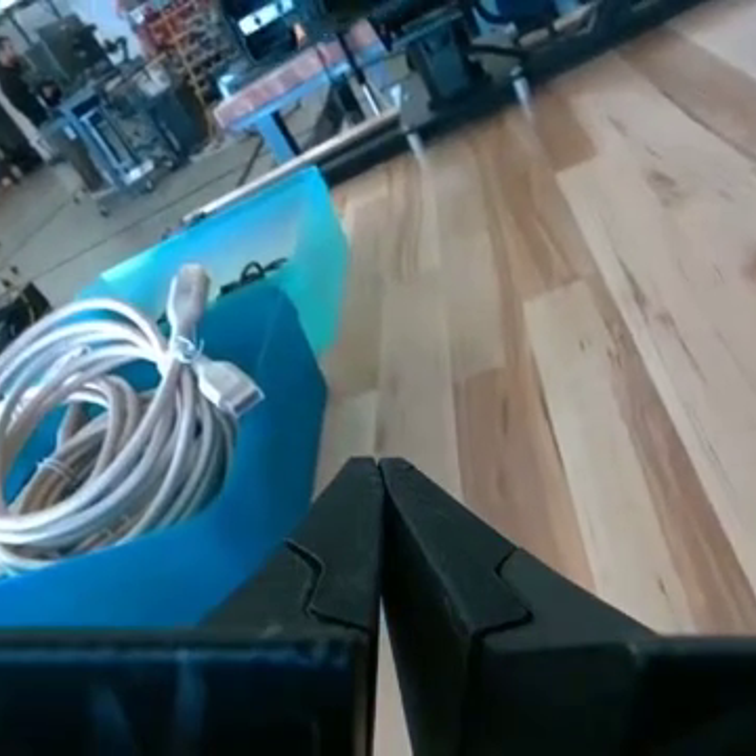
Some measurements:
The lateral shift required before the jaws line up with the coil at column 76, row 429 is 16 cm to the left.
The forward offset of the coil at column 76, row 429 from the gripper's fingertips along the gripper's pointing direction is 29 cm.
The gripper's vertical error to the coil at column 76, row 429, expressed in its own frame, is 11 cm down.
